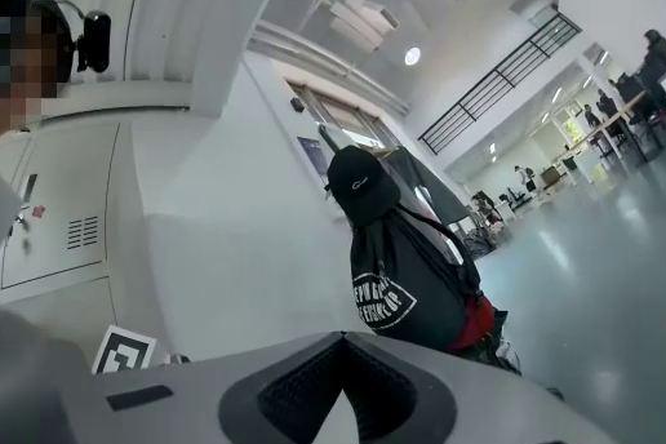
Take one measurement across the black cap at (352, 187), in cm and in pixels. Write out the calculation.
True size ~ 16.4 cm
Edges: (336, 199), (383, 168)
Size in the image = sqrt((383 - 336)**2 + (199 - 168)**2) = 56 px
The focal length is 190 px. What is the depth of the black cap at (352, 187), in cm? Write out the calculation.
Distance = focal length * true size / size in the image = 190 * 16.4 / 56 = 55.6 cm
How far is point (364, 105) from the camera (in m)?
4.43
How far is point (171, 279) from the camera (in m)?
0.58
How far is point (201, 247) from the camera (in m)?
0.72
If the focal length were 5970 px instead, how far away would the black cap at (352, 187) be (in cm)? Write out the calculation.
Distance = focal length * true size / size in the image = 5970 * 16.4 / 56 = 1748.4 cm
